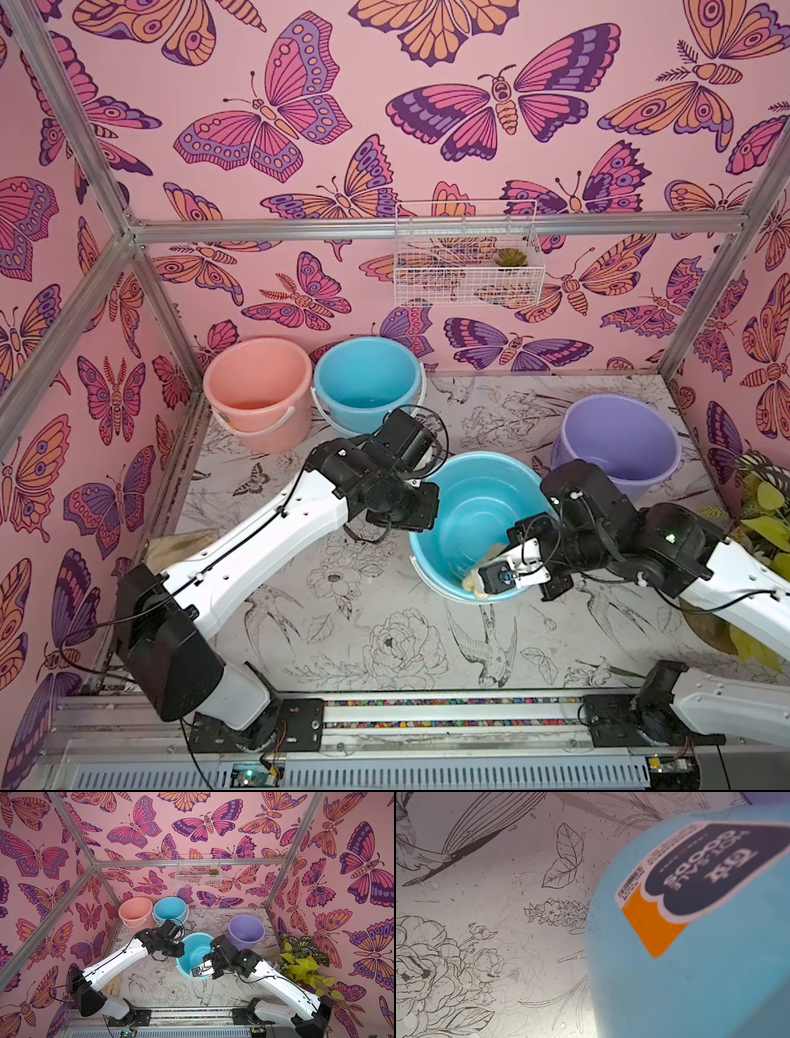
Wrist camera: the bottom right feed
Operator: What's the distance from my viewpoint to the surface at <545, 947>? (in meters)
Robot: Roughly 0.269 meters
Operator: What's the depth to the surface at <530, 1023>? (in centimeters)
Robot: Roughly 26.4 centimeters
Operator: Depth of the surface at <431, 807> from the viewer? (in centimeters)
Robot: Roughly 25.1 centimeters
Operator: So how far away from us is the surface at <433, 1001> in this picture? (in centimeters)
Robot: Roughly 24.6 centimeters
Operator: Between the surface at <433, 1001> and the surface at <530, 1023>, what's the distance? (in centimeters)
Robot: Roughly 9.2 centimeters
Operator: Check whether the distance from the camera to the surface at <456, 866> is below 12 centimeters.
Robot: No
